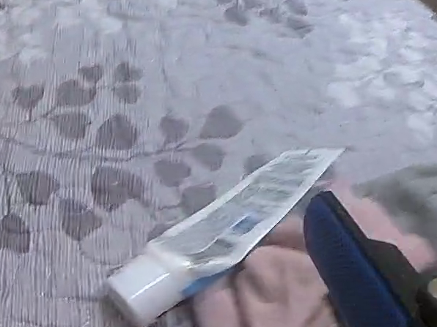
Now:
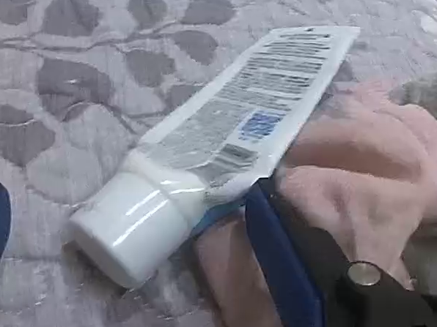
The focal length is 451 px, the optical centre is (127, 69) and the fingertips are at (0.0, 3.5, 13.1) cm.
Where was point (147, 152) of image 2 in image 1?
[162, 241]
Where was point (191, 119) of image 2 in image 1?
[201, 221]
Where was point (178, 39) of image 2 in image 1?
[195, 151]
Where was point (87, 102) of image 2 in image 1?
[125, 198]
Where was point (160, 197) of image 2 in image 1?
[164, 271]
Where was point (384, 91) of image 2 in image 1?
[354, 185]
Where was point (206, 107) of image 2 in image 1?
[214, 213]
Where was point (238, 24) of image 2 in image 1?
[243, 136]
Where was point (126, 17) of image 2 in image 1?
[157, 134]
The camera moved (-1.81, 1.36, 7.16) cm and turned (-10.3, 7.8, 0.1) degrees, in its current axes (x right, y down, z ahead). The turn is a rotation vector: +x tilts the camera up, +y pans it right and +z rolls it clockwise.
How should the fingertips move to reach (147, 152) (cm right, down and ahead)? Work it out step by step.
In image 1: (162, 241)
Lens distortion: noticeable, but triangulation still works here
Without the rotation = (162, 241) rotated by (10.3, -7.8, -0.1) degrees = (100, 153)
Shift in x = 100 - 147 = -47 px
Pixels from centre = 100 - 127 = -27 px
Depth = (focal length * move right - pixels from centre * move ahead) / shift = (451 * (-1.81) - (-27) * 7.16) / (-47) = (-816.31 - (-193.32)) / (-47) = -622.99 / (-47) = 13.3 cm
Right of the camera = (x - centre x) * depth / focal length = (147 - 127) * 13.3 / 451 = 0.6 cm
Down from the camera = (y - centre y) * depth / focal length = (152 - 69) * 13.3 / 451 = 2.4 cm
Offset = (right, down, depth) - fingertips = (0.6, 2.4, 13.3) - (0.0, 3.5, 13.1) = (0.6, -1.1, 0.2) cm
Between the fingers? yes
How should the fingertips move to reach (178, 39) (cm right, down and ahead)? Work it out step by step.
In image 1: (195, 151)
Lens distortion: small
Without the rotation = (195, 151) rotated by (10.3, -7.8, -0.1) degrees = (132, 68)
Shift in x = 132 - 178 = -46 px
Pixels from centre = 132 - 127 = 5 px
Depth = (focal length * move right - pixels from centre * move ahead) / shift = (451 * (-1.81) - 5 * 7.16) / (-46) = (-816.31 - 35.8) / (-46) = -852.11 / (-46) = 18.5 cm
Right of the camera = (x - centre x) * depth / focal length = (178 - 127) * 18.5 / 451 = 2.1 cm
Down from the camera = (y - centre y) * depth / focal length = (39 - 69) * 18.5 / 451 = -1.2 cm
Offset = (right, down, depth) - fingertips = (2.1, -1.2, 18.5) - (0.0, 3.5, 13.1) = (2.1, -4.7, 5.4) cm
Between the fingers? no
